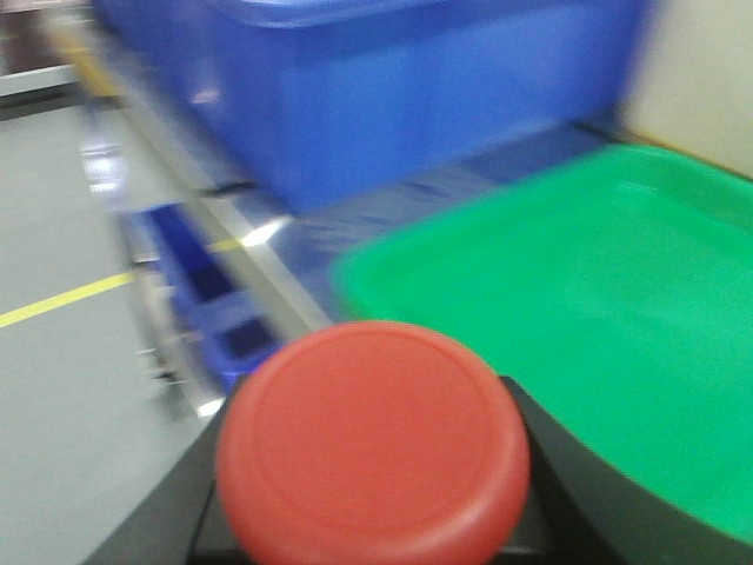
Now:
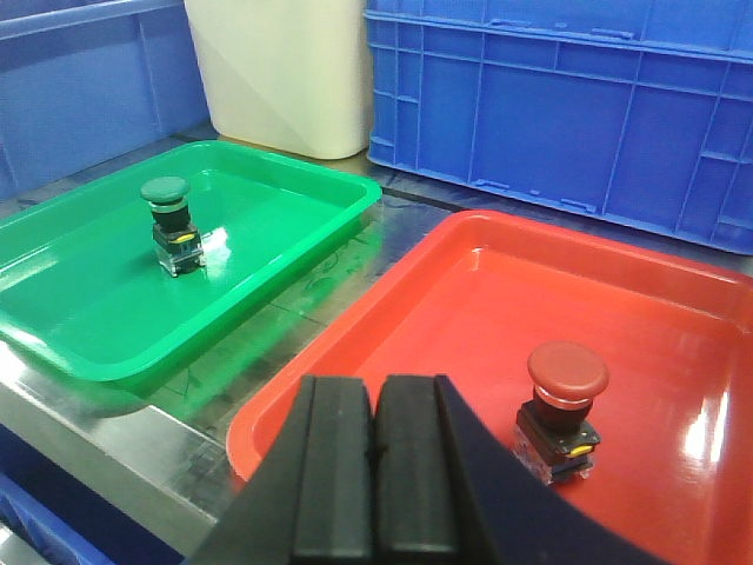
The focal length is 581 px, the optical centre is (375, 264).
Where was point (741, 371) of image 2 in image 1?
out of view
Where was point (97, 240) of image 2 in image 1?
[524, 272]
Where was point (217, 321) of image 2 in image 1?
out of view
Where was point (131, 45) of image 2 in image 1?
[576, 6]
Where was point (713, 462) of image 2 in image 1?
out of view
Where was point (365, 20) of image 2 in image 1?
out of view
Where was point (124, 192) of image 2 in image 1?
[548, 205]
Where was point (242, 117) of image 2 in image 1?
[692, 117]
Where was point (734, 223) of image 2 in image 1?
out of view
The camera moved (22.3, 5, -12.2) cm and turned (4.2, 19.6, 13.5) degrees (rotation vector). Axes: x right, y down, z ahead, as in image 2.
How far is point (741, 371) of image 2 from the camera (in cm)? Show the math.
Same point in image 1: out of view, so can't triangulate
Depth by eye: about 38.4 cm
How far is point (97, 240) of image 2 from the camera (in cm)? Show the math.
Same point in image 1: (524, 272)
Lens distortion: small
Corrected for the turn = (524, 272) rotated by (-4.2, -19.6, -13.5) degrees = (327, 303)
Disparity in x = 327 - 97 = 230 px
Pixels from centre = 327 - 375 = -48 px
Depth = (focal length * move right - pixels from centre * move ahead) / disparity = (581 * 22.3 - (-48) * (-12.2)) / 230 = (12956.3 - 585.6) / 230 = 12370.7 / 230 = 53.8 cm
